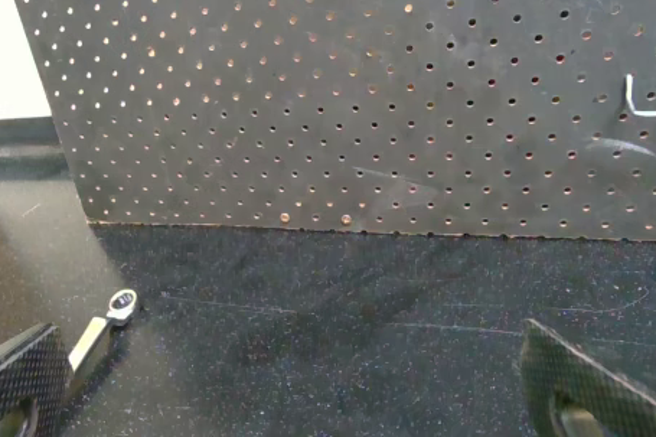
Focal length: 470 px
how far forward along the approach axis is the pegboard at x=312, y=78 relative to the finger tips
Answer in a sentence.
The axial distance from the jaws to the pegboard at x=312, y=78 is 26.5 centimetres.
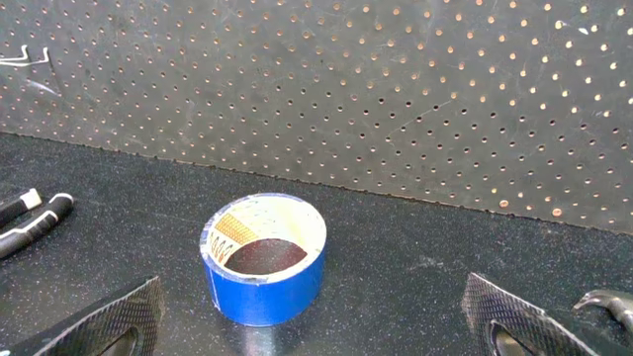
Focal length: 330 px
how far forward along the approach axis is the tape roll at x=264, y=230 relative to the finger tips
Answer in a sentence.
The axial distance from the jaws to the tape roll at x=264, y=230 is 15.5 centimetres.
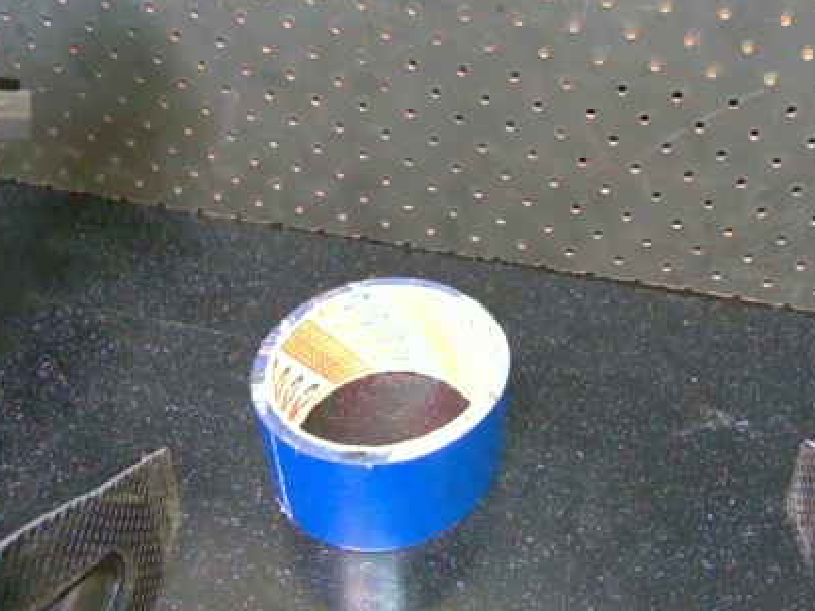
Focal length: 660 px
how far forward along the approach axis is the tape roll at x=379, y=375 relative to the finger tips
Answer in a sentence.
The axial distance from the jaws to the tape roll at x=379, y=375 is 15.5 centimetres.
